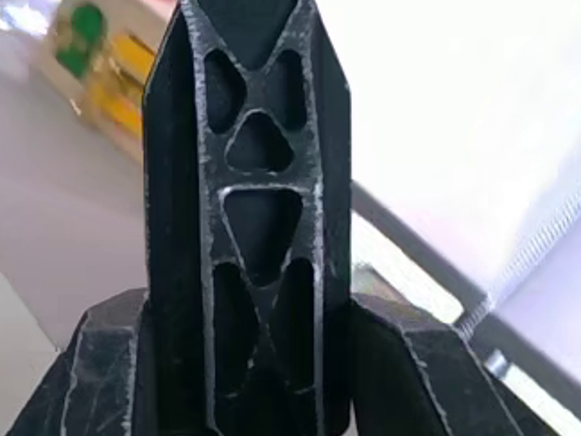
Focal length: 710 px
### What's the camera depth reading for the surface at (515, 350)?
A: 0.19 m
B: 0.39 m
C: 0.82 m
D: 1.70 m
C

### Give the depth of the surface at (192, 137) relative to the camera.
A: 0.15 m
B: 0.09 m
B

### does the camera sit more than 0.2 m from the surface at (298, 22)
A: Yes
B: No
B

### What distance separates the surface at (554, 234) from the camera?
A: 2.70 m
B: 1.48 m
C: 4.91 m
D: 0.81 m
D

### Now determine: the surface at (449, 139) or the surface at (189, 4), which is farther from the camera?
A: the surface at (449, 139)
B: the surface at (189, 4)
A

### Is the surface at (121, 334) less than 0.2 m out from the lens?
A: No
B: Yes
B

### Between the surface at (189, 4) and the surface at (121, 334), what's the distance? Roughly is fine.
0.04 m

